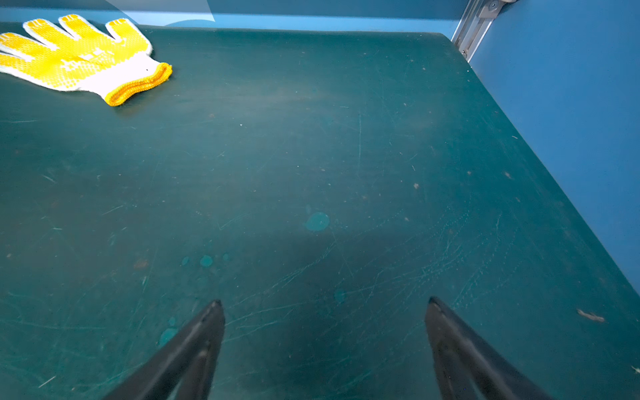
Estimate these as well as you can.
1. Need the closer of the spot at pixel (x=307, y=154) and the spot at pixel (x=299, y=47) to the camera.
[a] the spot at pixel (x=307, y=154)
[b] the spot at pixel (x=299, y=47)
[a]
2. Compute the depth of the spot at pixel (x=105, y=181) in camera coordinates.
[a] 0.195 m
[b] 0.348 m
[a]
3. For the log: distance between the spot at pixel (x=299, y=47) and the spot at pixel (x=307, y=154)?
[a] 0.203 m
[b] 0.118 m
[a]
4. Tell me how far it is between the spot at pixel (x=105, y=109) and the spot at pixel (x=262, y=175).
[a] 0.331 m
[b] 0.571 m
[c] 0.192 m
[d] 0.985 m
[c]
